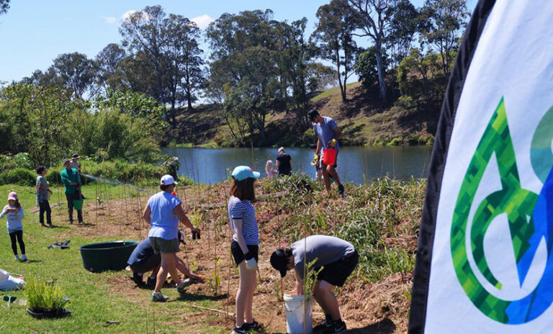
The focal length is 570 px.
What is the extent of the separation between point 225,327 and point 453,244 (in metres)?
5.05

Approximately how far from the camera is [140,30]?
76.1 meters

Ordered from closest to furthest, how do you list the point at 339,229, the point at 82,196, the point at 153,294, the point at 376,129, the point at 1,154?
1. the point at 153,294
2. the point at 339,229
3. the point at 82,196
4. the point at 1,154
5. the point at 376,129

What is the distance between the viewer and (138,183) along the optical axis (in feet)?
75.9

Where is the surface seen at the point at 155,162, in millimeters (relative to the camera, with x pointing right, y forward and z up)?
(-6607, 31234, 255)

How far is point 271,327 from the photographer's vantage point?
6.20 meters

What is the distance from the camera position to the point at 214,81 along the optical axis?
71.4m

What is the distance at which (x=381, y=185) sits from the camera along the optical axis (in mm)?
10500

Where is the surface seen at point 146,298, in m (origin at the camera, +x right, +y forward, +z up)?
(-1.70, 7.51, -1.72)

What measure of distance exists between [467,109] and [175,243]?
19.6ft

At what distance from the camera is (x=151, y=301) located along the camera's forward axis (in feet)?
23.9

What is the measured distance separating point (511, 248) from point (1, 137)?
102 ft

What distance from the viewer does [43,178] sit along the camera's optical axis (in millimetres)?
13086

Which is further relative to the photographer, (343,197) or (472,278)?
(343,197)

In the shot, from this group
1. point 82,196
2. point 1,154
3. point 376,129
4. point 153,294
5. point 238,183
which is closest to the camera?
point 238,183

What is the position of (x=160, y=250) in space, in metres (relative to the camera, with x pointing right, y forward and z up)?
(-1.44, 7.12, -1.04)

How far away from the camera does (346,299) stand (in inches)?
277

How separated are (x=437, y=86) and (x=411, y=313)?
168 feet

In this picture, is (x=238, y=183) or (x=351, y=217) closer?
(x=238, y=183)

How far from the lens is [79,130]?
30.7 meters

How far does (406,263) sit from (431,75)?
47.7 m

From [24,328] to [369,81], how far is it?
57274 mm
